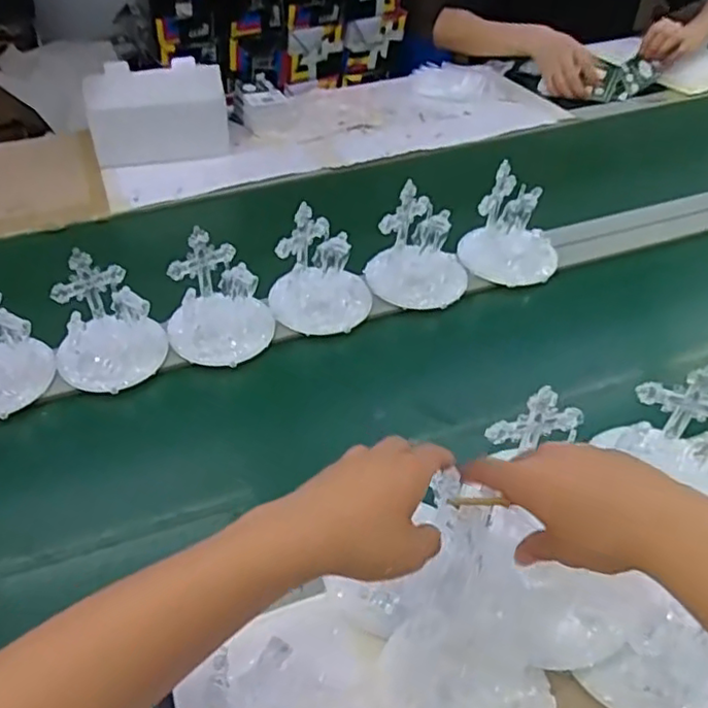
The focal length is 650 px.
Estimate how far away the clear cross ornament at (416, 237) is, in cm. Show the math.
Edges: (410, 179), (410, 310)
Physical size ≈ 16.8 cm
Size in pixels = 310 − 179 = 131 px
Distance from the camera = focal length × physical size ÷ size in pixels = 650 × 16.8 ÷ 131 = 83.4 cm
